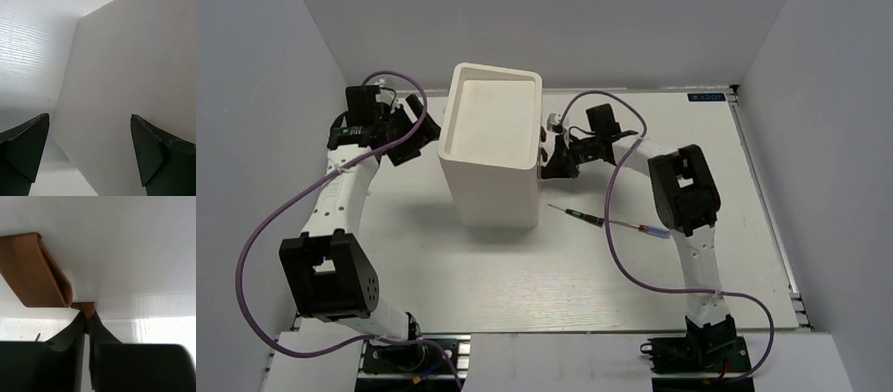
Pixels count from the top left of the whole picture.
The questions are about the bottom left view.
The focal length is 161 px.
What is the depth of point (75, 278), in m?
0.082
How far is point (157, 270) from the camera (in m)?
0.074
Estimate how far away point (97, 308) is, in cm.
13.7
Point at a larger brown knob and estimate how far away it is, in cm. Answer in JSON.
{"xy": [29, 270], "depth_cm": 5.7}
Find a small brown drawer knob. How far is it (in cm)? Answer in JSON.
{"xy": [84, 306], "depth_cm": 12.5}
